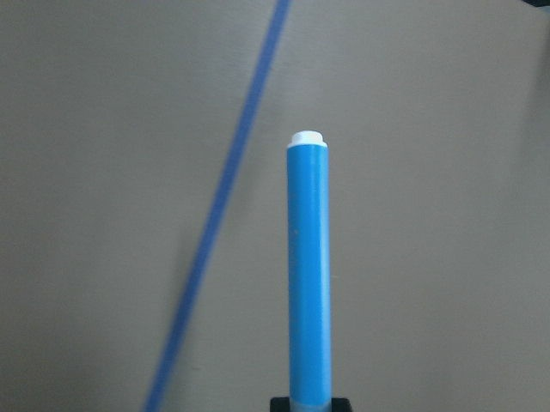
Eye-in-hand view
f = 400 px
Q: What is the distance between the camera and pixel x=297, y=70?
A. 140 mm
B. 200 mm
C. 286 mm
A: C
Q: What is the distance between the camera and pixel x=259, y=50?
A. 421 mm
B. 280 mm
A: B
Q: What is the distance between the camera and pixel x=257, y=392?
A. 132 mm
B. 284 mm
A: B
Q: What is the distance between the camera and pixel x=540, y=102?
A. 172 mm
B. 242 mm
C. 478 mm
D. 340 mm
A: D
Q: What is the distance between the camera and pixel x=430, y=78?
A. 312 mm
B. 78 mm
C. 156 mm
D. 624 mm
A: A
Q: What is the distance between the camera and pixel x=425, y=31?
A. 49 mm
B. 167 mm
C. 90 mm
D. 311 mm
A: D
